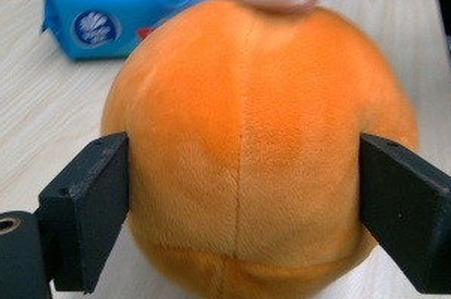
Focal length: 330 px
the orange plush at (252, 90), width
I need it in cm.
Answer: 9.1 cm.
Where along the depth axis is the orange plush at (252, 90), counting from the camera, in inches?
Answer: 3.0 in.
